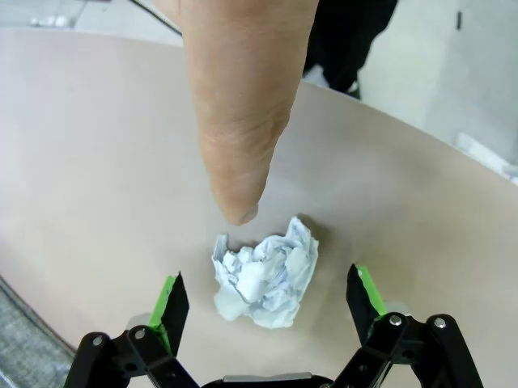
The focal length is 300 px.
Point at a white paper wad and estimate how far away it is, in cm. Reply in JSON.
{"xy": [265, 272], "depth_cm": 13.9}
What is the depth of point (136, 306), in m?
0.192
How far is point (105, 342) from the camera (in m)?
0.087
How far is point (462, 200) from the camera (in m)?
0.129
